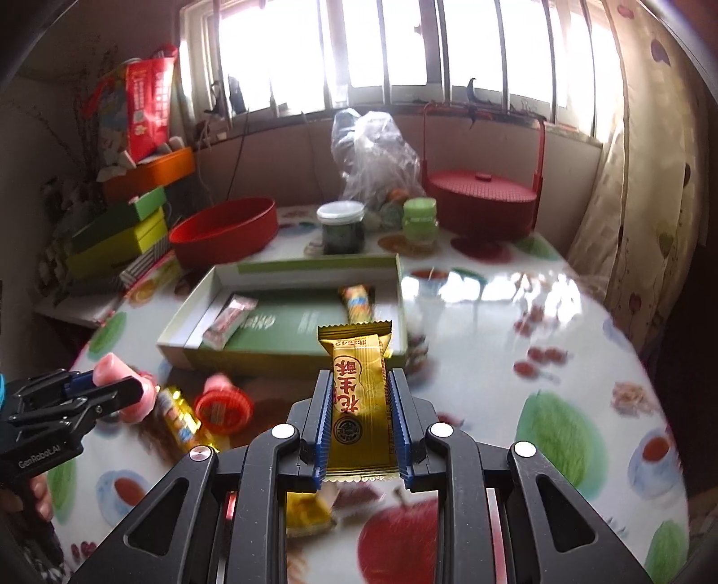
In this image, the depth of point (484,189) is roughly 402 mm.
The segment joining point (520,316) and the gold snack bar at pixel (359,382) has a length of 238 mm.
The range from the camera to the gold snack bar at pixel (359,382) is 115 mm.
The 3D distance between point (352,347) and point (472,267) comes to 285 mm.
Between point (520,316) and point (479,157), the object deeper in the scene is point (479,157).
